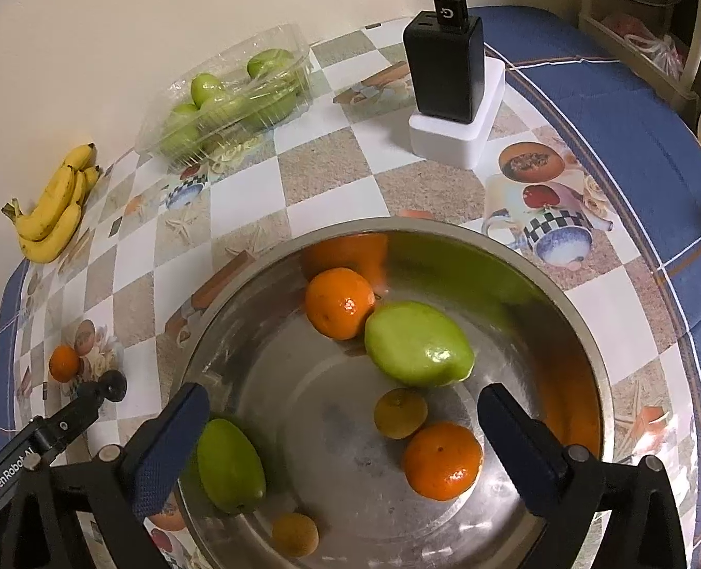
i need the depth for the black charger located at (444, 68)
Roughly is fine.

0.14 meters

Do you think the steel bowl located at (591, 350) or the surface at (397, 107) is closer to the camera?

the steel bowl located at (591, 350)

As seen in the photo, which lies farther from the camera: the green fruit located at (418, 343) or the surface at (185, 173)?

the surface at (185, 173)

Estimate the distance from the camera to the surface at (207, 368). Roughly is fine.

0.17 meters

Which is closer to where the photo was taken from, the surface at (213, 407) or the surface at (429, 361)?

the surface at (429, 361)

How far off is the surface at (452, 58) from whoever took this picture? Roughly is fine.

0.13 meters

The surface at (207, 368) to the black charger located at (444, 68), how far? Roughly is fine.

0.22 meters

